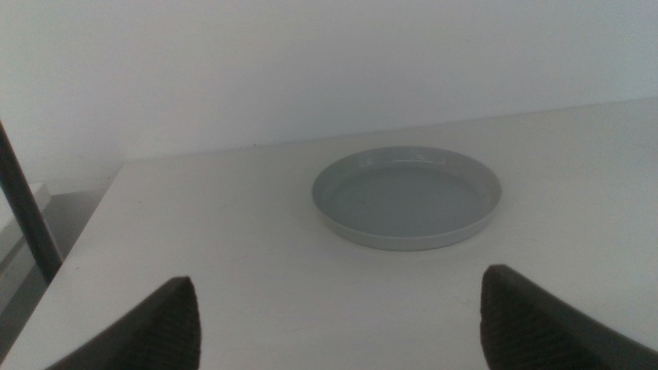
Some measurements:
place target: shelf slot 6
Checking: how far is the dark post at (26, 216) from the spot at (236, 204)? roughly 19.5 cm
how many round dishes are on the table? just one
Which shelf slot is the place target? slot 6
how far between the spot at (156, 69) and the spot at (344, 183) About 28.4 cm apart.
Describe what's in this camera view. A shallow round grey dish with a raised rim sits on a pale tabletop in front of a plain light wall. Two dark gripper fingers poke in from the bottom edge, with nothing between them. A dark post runs down the left side.
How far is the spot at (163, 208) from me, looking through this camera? The camera is 52.3 cm from the spot at (163, 208).
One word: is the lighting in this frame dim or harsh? Dim
